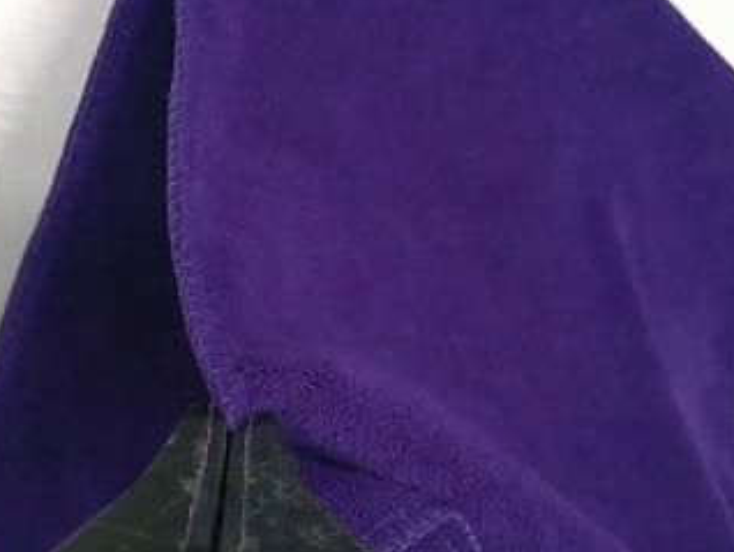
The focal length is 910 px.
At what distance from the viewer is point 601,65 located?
1.041 ft

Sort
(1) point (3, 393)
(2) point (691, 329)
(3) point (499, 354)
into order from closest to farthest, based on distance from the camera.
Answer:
1. (1) point (3, 393)
2. (3) point (499, 354)
3. (2) point (691, 329)

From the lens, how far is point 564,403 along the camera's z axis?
301 millimetres

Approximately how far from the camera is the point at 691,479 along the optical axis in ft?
1.096

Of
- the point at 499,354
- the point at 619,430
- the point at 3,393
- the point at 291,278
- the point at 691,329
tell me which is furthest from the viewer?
the point at 691,329

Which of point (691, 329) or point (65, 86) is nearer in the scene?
point (65, 86)

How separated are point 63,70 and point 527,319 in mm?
160

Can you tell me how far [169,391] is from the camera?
0.733 ft

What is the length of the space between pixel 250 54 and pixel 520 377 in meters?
0.131

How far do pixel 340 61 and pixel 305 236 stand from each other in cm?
4.9

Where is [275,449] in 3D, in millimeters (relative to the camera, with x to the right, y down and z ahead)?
(-12, 23, 119)

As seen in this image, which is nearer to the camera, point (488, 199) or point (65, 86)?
point (65, 86)

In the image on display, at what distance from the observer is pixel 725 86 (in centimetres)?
36.4

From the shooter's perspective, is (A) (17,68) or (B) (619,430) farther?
(B) (619,430)

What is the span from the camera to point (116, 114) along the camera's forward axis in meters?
0.213

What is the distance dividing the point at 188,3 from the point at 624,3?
0.172 meters

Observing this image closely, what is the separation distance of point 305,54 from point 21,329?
0.101 m

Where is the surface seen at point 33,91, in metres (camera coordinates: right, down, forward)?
(-0.078, -0.043, 0.206)

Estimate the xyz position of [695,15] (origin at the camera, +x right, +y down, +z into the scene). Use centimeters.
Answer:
(12.7, -10.1, 37.2)

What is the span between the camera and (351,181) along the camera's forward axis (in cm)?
24.8

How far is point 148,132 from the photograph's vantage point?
21.7cm

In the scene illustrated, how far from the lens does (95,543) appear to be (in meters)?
0.085

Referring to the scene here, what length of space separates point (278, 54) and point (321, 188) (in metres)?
0.036
